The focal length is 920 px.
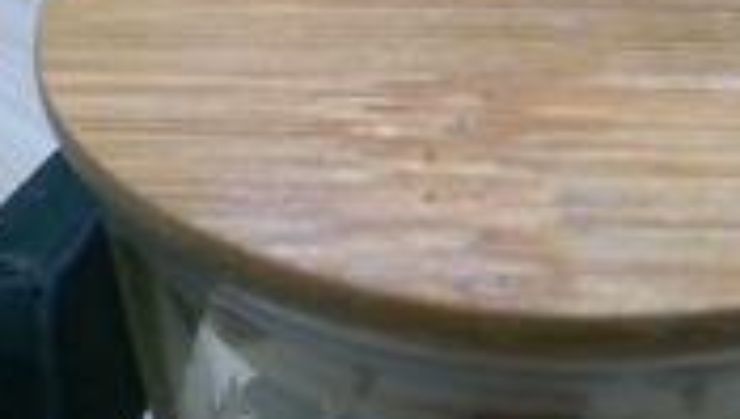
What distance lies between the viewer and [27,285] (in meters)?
0.067

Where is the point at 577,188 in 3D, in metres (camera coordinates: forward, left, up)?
(0.050, -0.011, 0.001)

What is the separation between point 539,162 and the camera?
0.052m

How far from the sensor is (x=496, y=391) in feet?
0.159

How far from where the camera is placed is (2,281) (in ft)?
0.220

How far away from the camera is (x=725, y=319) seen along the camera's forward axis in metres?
0.044

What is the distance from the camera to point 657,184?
0.166ft

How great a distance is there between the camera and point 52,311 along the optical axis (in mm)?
68

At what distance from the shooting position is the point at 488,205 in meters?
0.049

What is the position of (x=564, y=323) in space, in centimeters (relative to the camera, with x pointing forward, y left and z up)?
(4.4, -0.9, -0.5)

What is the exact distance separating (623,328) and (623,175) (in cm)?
1.0

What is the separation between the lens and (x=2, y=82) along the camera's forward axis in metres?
0.405

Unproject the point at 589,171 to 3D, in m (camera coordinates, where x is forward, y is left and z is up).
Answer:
(0.051, -0.012, 0.002)
